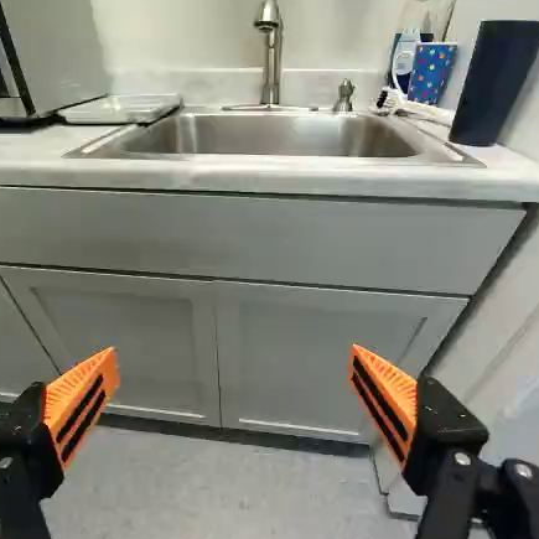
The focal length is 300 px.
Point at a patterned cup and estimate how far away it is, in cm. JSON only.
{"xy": [430, 73], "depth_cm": 65.6}
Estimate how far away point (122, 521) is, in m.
0.753
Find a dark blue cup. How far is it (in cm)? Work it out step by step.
Pixel: (498, 81)
Opposite edges: (467, 73), (521, 88)
Size in the image = √((521 − 467)² + (88 − 73)²) = 56 px
Real size ≈ 7.9 cm
Depth = focal length × real size / size in the image = 300 × 7.9 / 56 = 42.3 cm
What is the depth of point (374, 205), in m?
0.428
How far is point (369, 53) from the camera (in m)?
0.788
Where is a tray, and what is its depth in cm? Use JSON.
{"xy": [122, 109], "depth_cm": 68.7}
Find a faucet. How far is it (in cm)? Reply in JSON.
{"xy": [269, 42], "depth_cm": 68.6}
